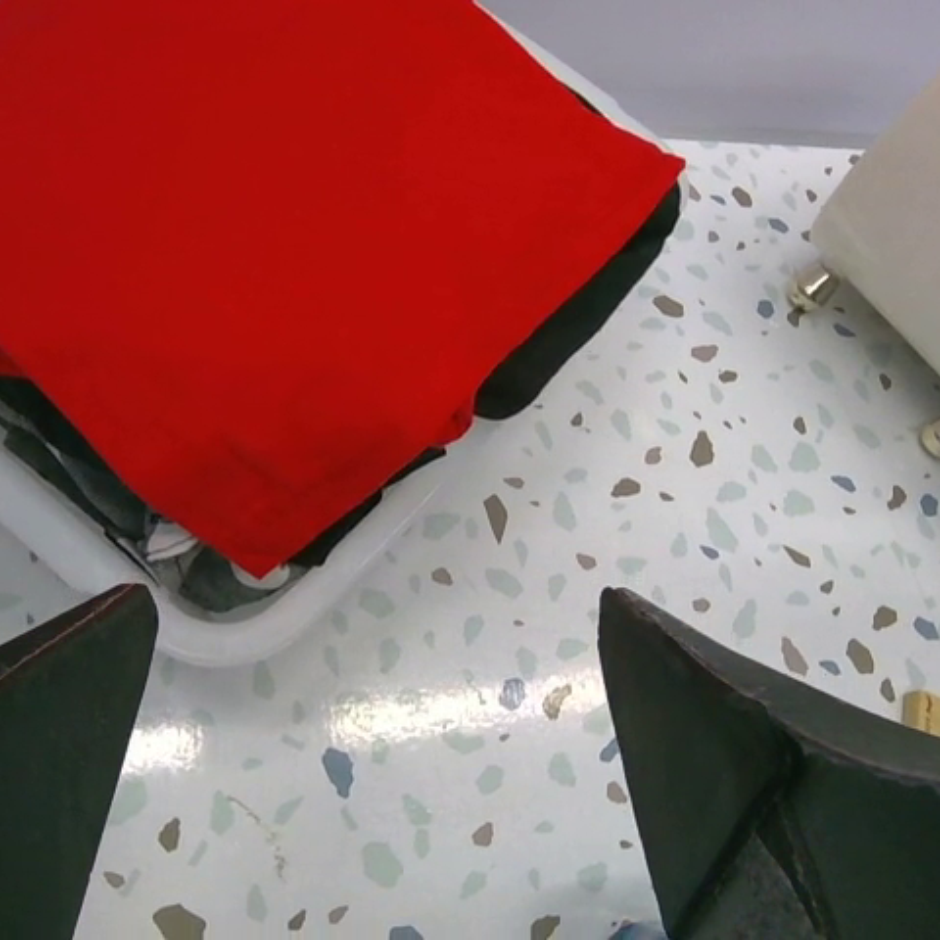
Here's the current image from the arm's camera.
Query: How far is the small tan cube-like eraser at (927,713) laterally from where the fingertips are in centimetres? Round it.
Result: 27 cm to the right
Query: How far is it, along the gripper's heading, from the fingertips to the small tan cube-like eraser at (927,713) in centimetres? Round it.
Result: 8 cm
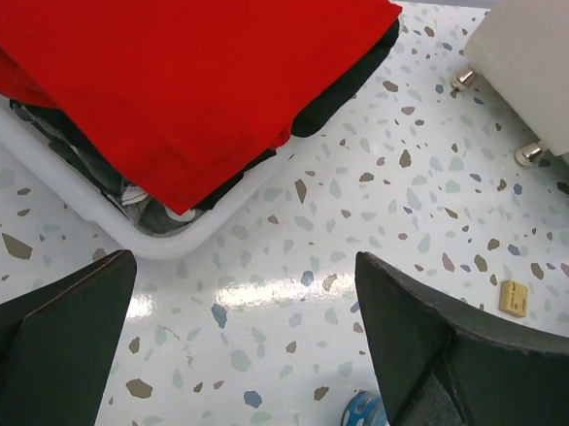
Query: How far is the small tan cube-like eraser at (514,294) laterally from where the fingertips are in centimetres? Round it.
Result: 27 cm to the right
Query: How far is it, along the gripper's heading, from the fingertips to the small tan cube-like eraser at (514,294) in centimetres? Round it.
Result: 10 cm
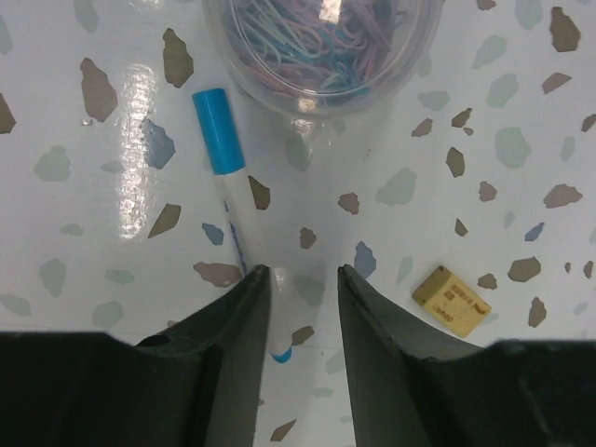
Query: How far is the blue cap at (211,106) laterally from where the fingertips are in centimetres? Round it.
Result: 3 cm to the left
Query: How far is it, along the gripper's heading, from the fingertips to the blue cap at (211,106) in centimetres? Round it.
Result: 4 cm
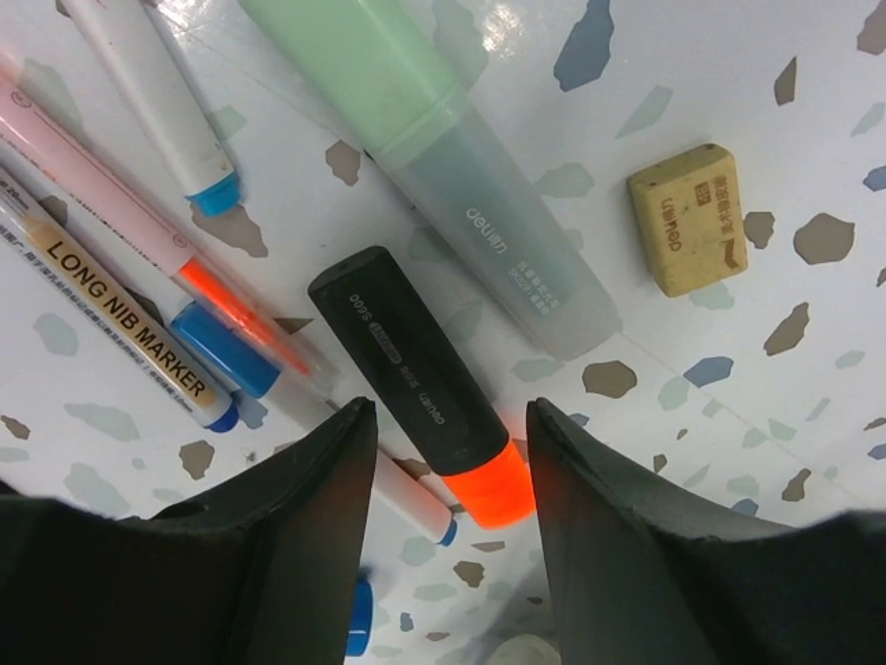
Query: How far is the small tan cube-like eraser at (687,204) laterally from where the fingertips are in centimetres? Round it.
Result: 6 cm to the right
